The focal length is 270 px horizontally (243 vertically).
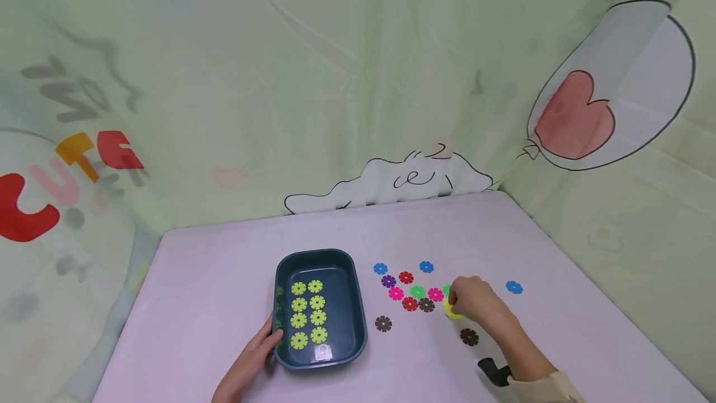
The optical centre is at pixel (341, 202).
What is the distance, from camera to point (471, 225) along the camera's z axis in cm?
72.1

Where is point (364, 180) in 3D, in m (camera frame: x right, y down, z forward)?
(0.061, -0.065, 0.701)

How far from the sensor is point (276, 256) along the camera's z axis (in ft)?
2.09

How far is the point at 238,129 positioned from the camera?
51.6cm

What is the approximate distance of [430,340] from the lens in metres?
0.51

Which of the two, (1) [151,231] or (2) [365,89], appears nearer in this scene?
(2) [365,89]

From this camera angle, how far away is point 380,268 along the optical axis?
0.63 meters

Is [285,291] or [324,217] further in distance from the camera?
[324,217]

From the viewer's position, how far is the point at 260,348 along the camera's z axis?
0.43 meters

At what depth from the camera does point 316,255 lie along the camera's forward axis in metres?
0.61

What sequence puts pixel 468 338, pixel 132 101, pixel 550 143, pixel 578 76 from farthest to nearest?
1. pixel 550 143
2. pixel 578 76
3. pixel 468 338
4. pixel 132 101

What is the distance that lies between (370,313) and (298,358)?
0.17 meters

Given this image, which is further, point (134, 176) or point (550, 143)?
point (550, 143)

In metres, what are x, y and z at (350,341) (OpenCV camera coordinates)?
(0.017, 0.288, 0.501)

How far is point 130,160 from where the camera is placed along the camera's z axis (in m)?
0.56

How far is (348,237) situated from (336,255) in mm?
95

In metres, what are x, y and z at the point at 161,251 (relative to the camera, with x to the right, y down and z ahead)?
(-0.446, 0.134, 0.662)

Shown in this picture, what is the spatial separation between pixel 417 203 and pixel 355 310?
408mm

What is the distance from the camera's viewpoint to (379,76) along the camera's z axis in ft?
1.56

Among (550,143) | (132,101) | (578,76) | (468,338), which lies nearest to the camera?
(132,101)

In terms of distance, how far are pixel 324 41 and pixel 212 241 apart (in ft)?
1.84

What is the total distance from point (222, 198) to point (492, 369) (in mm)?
671

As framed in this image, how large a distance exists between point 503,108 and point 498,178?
10.09 inches
